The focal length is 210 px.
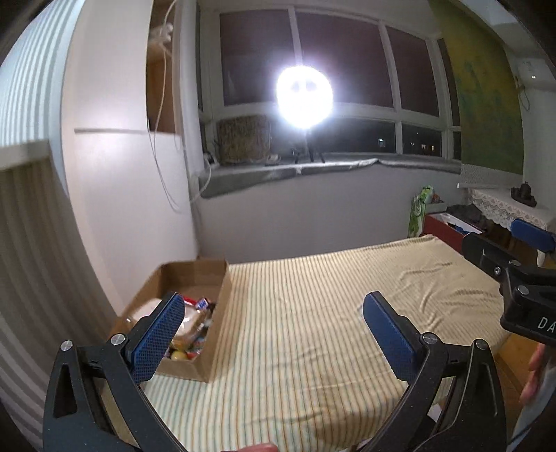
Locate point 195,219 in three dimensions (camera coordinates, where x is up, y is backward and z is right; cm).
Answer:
(5.3, -90.0, -34.4)

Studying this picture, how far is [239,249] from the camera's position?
972mm

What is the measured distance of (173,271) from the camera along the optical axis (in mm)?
435

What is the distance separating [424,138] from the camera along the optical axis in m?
1.55

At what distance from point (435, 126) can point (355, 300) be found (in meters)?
2.18

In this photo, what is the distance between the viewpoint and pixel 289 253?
100.4 centimetres

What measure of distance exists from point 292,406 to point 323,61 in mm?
1941

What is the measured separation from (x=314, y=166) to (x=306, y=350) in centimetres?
74.4

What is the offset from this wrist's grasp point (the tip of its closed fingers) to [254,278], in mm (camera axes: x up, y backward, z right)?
(-69, -340, -44)

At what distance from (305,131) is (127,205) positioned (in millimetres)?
1373

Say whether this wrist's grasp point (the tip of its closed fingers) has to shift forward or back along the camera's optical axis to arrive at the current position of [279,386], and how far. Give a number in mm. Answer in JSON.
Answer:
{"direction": "forward", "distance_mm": 95}

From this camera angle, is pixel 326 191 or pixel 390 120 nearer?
pixel 326 191

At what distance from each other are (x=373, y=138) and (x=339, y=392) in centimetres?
182.1

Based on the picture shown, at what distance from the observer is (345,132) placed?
151.0 cm

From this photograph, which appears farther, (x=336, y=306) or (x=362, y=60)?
(x=362, y=60)

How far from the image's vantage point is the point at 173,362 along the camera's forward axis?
20.9cm

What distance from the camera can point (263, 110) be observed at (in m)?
1.37

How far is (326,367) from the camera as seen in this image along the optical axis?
0.807 feet

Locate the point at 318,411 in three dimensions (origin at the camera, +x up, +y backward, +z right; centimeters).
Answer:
(-21.3, -18.4, 5.2)

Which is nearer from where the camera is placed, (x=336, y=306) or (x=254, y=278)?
(x=336, y=306)

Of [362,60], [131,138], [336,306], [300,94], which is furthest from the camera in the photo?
[362,60]

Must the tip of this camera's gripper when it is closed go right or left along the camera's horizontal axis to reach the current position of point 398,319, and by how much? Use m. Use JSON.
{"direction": "right", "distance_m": 0.054}

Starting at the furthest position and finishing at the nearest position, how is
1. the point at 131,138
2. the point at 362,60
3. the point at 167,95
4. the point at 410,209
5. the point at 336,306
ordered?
the point at 362,60, the point at 410,209, the point at 167,95, the point at 131,138, the point at 336,306

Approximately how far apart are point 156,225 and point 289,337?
0.46 meters

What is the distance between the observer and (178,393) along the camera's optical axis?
20.8 cm

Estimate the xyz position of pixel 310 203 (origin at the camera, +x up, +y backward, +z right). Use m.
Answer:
(0.122, -0.920, 0.159)

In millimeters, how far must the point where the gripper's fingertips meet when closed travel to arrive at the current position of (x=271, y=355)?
206
